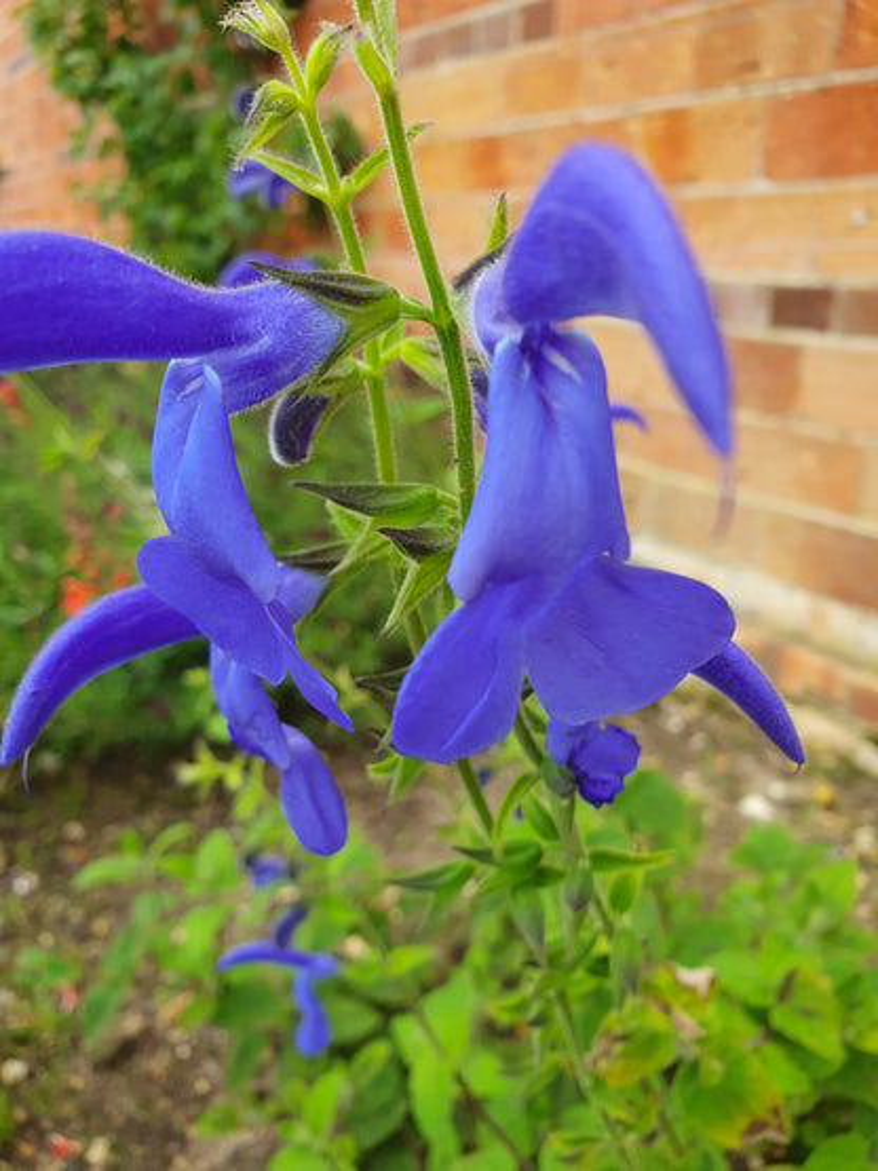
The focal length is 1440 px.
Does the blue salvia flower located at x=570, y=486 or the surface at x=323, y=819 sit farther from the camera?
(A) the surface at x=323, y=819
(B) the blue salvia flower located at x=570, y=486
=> A
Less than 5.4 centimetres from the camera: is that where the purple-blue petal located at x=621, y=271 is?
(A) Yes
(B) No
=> B
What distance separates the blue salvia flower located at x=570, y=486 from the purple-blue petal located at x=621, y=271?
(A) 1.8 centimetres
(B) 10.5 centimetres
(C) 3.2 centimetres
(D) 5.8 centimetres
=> A
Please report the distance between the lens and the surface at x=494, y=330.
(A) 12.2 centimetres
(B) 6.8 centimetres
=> A
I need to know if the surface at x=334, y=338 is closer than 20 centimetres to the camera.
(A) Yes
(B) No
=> A
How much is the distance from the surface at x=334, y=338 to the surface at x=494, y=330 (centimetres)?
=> 1.8 centimetres
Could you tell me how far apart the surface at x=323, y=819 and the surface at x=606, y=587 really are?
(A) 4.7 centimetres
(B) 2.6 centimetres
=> A
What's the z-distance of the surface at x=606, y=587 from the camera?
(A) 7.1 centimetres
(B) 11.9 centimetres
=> B
